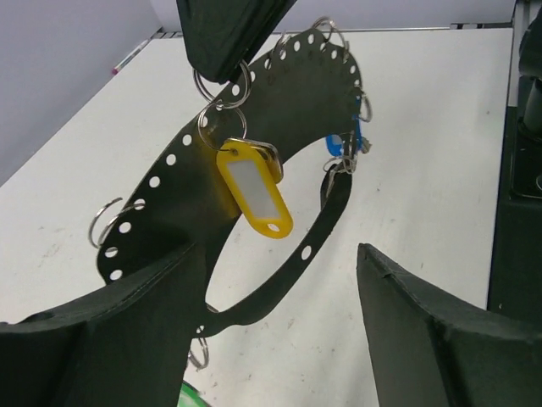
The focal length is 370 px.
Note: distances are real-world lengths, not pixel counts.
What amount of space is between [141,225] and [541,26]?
0.351 m

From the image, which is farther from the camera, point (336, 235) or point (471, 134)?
point (471, 134)

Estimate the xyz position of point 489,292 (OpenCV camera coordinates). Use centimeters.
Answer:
(18.6, 7.6, 29.9)

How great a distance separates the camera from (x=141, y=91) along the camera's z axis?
0.686 metres

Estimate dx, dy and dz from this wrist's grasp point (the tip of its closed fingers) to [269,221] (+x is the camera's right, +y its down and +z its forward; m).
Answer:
(-0.004, -0.011, 0.005)

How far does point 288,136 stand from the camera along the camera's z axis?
0.169 m

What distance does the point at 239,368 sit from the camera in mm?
319

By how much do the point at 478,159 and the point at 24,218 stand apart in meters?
0.603

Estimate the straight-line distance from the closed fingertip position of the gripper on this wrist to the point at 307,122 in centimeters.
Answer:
6.5

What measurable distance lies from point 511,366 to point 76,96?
33.13 inches

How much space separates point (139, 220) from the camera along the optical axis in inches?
5.17

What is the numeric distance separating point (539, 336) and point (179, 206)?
12.3 cm

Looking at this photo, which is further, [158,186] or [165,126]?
[165,126]

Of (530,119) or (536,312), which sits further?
(530,119)

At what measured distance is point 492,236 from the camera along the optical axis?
328mm

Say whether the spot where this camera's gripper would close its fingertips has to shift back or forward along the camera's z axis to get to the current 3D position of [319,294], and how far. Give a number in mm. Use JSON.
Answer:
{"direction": "forward", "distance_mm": 192}

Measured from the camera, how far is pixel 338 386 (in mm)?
287

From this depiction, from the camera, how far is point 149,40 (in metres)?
0.856

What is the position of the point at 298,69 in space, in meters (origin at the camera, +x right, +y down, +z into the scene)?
(0.012, -0.059, 0.163)

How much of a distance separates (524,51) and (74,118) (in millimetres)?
696

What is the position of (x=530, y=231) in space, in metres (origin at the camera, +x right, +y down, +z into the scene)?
(0.238, 0.025, 0.319)

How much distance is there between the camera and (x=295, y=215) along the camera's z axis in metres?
0.408

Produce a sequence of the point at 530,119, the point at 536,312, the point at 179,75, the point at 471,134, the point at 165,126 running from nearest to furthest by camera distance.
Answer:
the point at 536,312 → the point at 530,119 → the point at 471,134 → the point at 165,126 → the point at 179,75

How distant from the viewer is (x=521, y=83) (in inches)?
17.01

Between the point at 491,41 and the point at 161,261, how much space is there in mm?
586

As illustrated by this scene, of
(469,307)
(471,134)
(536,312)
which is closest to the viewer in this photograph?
(469,307)

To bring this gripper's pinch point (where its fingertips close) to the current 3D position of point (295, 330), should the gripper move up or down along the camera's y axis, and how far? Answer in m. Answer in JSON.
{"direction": "down", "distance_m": 0.095}
